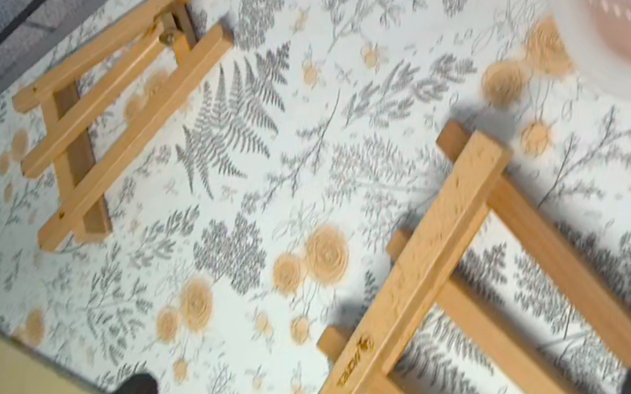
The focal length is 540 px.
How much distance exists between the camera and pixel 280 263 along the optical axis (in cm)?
44.3

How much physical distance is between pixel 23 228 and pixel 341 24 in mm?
481

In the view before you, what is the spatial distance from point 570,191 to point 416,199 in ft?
0.33

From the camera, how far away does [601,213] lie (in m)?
0.29

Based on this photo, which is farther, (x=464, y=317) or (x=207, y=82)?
(x=207, y=82)

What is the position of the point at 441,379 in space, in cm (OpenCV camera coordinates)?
(8.2, 10.4, 35.6)

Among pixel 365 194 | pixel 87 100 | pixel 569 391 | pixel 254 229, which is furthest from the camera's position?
pixel 87 100

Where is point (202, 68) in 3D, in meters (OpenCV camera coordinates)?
(-0.099, -0.109, 0.491)

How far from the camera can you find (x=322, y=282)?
417 mm

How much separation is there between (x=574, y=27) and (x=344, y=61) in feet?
0.73

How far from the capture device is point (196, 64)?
0.49m

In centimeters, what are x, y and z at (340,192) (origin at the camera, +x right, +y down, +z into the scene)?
(2.1, -0.5, 40.7)

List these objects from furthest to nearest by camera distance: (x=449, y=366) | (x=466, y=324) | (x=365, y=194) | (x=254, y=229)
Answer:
(x=254, y=229) → (x=365, y=194) → (x=449, y=366) → (x=466, y=324)

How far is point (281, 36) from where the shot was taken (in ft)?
1.46

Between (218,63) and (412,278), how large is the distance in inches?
10.97

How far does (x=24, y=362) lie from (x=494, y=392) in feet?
1.72

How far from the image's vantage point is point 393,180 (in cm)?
37.8

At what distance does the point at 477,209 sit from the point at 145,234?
34.9 cm

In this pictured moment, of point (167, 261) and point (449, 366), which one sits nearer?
point (449, 366)

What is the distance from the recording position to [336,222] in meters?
0.41

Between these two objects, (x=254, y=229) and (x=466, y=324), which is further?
(x=254, y=229)

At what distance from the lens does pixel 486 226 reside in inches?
13.18

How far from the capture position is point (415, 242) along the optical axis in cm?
31.1
